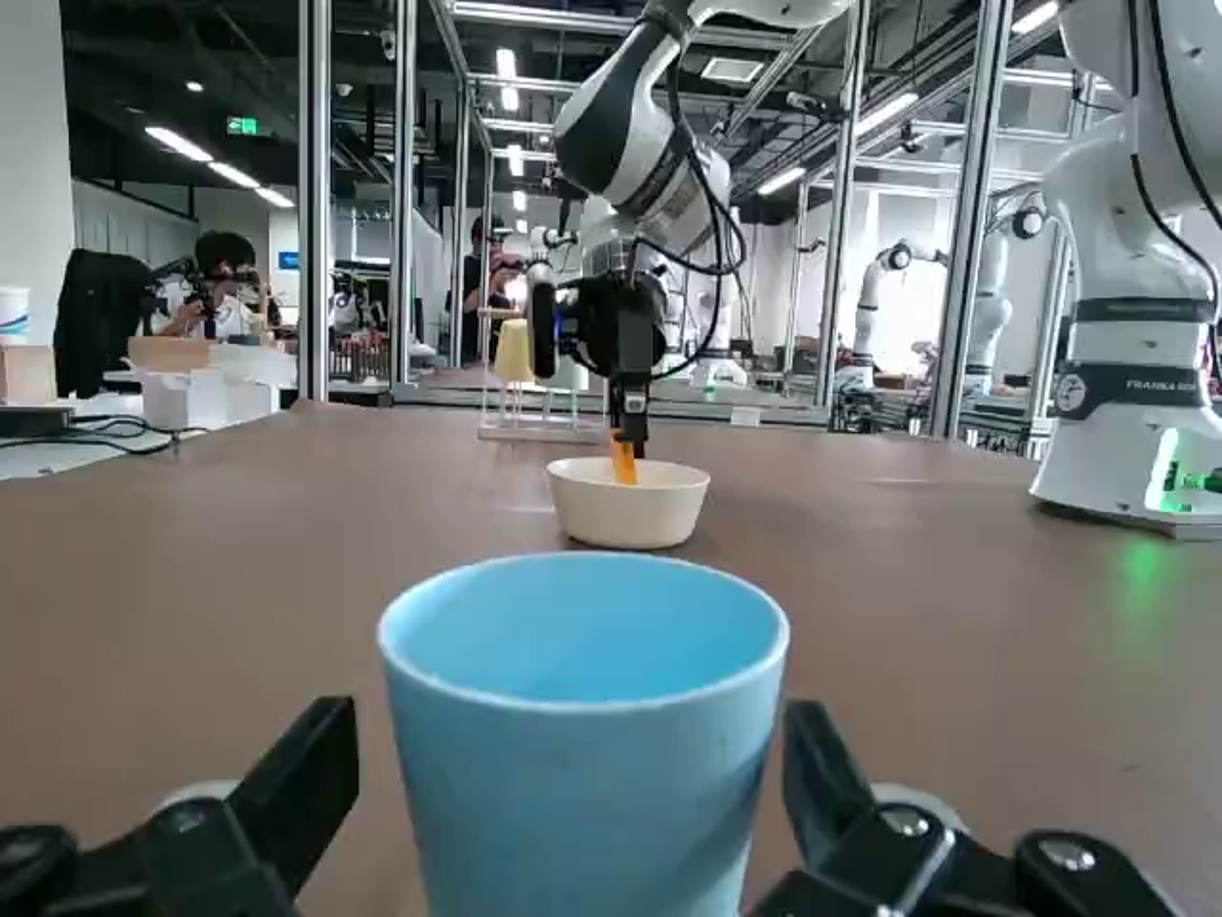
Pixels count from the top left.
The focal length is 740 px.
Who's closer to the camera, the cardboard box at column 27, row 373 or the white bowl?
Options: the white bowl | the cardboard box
the white bowl

